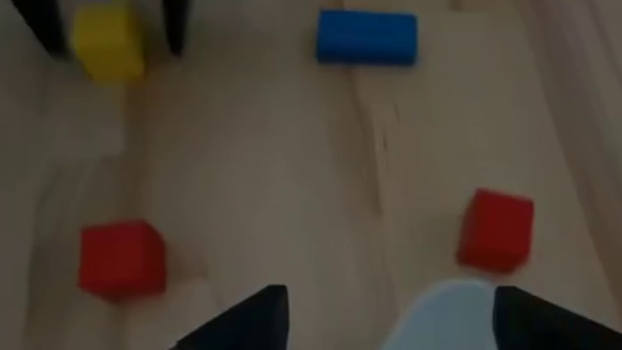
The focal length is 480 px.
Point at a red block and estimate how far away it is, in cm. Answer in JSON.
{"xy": [499, 214], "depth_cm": 22.5}
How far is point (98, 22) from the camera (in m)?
0.26
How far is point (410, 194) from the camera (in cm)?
26.0
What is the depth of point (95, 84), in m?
0.28
